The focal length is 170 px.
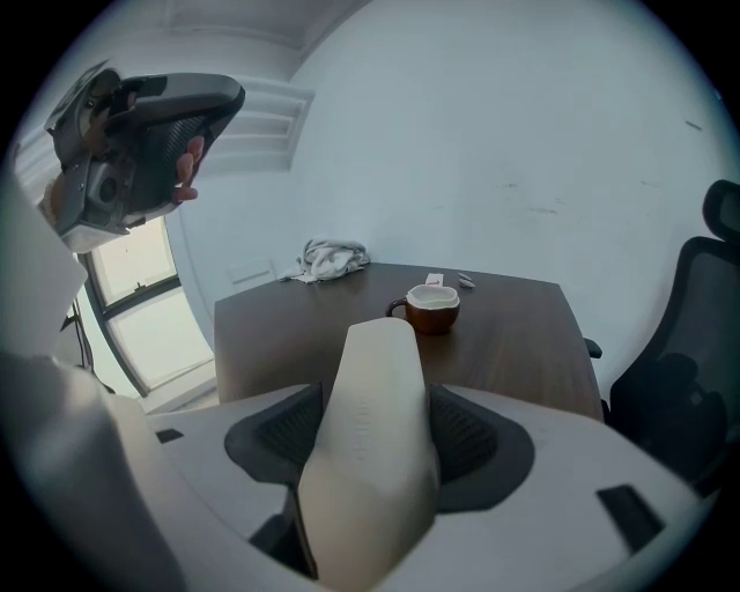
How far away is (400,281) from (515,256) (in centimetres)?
44.9

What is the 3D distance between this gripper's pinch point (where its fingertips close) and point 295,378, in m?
0.191

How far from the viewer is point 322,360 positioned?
286 millimetres

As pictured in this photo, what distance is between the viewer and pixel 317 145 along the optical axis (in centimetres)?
102.9

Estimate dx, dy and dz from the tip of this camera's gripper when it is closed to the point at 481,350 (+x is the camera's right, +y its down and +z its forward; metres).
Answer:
(0.186, 0.030, 0.145)

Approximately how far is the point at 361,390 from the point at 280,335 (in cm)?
34.5

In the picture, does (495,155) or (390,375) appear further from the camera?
(495,155)

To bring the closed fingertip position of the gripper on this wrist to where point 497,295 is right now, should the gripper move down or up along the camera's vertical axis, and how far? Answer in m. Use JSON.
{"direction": "up", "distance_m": 0.066}

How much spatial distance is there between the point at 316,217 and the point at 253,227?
0.602 m

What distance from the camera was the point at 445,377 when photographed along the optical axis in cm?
21.7

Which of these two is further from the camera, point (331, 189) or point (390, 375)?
point (331, 189)

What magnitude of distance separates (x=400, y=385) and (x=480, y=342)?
24.6cm

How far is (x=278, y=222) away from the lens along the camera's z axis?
1478mm

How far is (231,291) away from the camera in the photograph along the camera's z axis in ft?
4.205

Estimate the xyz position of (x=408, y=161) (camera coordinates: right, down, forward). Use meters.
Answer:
(0.172, -0.635, 0.674)

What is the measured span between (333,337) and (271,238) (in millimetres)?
1545

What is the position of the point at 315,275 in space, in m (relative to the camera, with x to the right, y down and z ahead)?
(-0.259, -0.112, 0.789)

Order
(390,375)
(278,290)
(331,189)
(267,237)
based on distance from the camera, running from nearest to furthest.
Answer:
(390,375)
(278,290)
(331,189)
(267,237)

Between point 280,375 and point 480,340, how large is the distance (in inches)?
13.59

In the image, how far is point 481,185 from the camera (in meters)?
0.527

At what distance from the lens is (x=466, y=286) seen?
512mm

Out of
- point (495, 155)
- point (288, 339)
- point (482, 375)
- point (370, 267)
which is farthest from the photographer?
point (370, 267)

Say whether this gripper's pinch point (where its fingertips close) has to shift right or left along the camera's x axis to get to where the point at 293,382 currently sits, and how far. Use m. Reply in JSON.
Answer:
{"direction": "left", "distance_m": 0.111}

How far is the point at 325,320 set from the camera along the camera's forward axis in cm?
42.3

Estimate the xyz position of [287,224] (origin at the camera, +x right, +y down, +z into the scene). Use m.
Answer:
(-0.815, -0.731, 1.542)

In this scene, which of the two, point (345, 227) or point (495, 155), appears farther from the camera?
point (345, 227)

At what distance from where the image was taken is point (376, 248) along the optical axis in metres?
0.994
